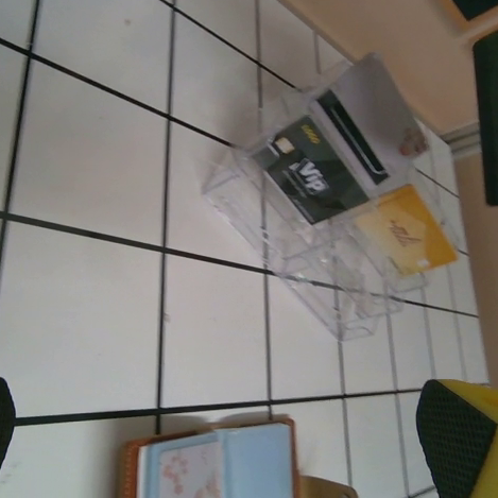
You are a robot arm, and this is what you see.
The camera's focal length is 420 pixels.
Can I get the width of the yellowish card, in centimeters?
4.9 cm
